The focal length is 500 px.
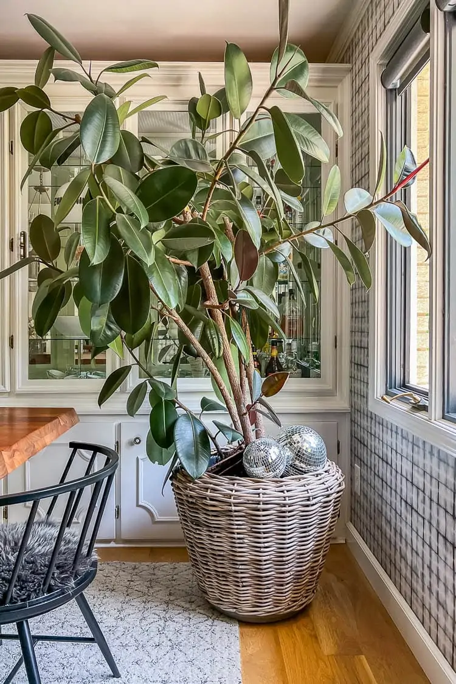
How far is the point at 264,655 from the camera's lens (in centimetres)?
158

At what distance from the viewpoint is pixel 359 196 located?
4.98 ft

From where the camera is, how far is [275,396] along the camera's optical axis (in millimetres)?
2373

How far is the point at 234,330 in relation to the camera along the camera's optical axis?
161 cm

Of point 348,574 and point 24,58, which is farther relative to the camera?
point 24,58

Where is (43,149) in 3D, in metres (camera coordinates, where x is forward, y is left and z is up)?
(1.53, 0.56, 0.58)

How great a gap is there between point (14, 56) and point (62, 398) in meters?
1.75

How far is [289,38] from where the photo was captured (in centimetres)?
240

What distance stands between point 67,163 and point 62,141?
91 cm

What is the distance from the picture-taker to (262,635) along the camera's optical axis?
5.52 feet

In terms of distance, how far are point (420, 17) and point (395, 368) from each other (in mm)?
1205

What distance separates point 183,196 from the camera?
1260 mm

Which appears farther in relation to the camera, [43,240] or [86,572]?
[43,240]

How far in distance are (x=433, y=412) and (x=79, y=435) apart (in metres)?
1.61

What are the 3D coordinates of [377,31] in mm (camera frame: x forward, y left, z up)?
(1971, -586, 1218)

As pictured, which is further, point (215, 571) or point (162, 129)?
point (162, 129)

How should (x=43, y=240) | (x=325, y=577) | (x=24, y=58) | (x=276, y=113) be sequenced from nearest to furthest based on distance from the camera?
(x=276, y=113) < (x=43, y=240) < (x=325, y=577) < (x=24, y=58)

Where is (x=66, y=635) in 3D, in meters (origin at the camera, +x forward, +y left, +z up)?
(1.69, 0.54, -0.99)

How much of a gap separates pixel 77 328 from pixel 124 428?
0.53 metres

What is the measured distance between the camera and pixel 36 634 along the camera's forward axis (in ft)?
5.58

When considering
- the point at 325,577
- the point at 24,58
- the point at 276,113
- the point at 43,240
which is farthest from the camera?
the point at 24,58

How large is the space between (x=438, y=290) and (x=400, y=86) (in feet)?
3.07

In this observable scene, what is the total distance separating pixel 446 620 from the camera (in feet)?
4.57
